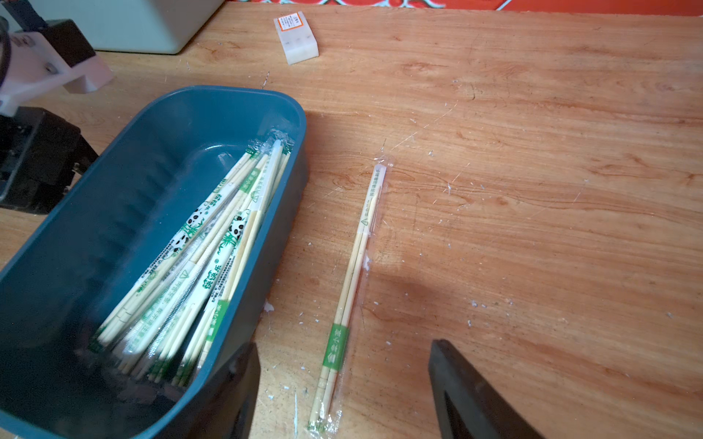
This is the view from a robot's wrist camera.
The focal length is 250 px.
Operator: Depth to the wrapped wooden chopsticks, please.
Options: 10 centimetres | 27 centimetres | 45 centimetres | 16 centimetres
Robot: 16 centimetres
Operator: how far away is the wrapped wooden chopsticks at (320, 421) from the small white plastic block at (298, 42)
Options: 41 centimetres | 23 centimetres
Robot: 41 centimetres
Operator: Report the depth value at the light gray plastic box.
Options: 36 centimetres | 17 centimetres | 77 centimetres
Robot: 36 centimetres
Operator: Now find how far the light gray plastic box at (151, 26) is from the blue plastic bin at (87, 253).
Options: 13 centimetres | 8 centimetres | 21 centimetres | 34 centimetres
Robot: 34 centimetres
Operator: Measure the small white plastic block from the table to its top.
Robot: 2 centimetres
